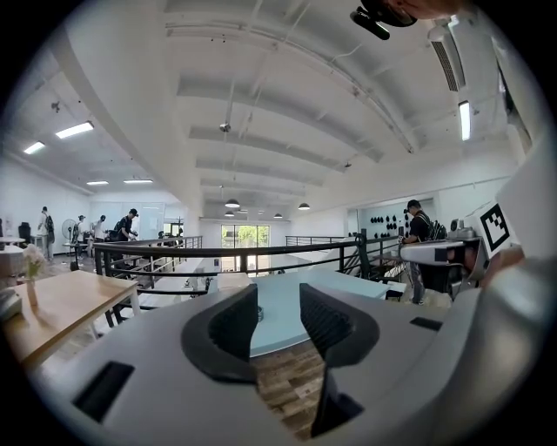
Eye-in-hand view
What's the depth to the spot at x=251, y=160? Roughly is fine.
450 centimeters
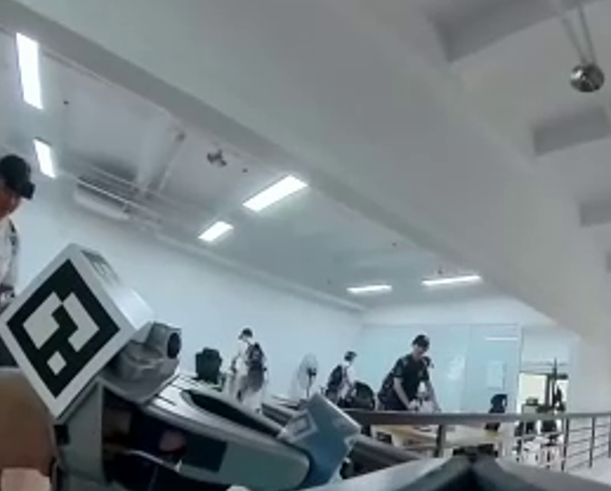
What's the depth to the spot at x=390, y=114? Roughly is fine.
223 centimeters
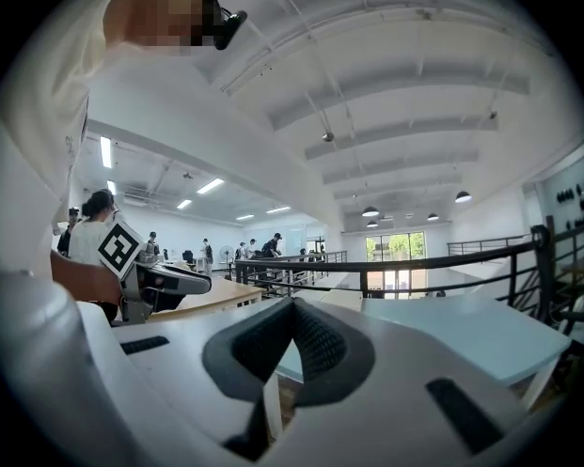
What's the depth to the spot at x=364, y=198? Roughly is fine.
596 centimeters
